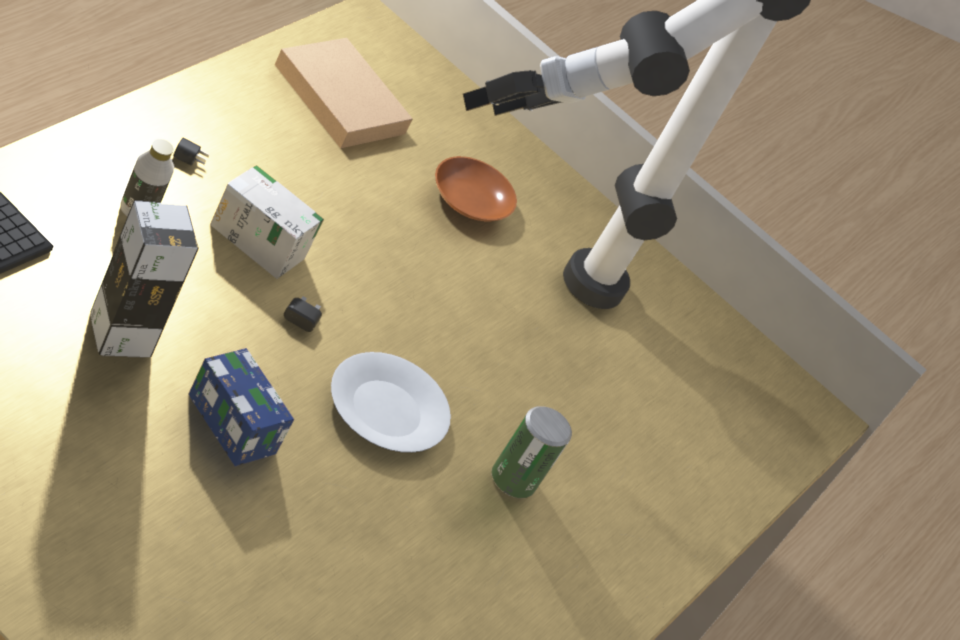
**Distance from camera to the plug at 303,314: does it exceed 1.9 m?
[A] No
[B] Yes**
B

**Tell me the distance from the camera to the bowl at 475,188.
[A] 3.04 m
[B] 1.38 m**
A

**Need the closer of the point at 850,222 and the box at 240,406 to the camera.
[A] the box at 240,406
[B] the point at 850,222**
A

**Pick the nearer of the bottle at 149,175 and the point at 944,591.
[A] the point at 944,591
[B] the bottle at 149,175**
B

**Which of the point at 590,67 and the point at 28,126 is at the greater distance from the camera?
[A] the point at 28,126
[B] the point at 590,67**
A

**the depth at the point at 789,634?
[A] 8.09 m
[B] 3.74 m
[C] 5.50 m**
B

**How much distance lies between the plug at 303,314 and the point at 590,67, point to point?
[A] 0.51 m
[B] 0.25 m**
A

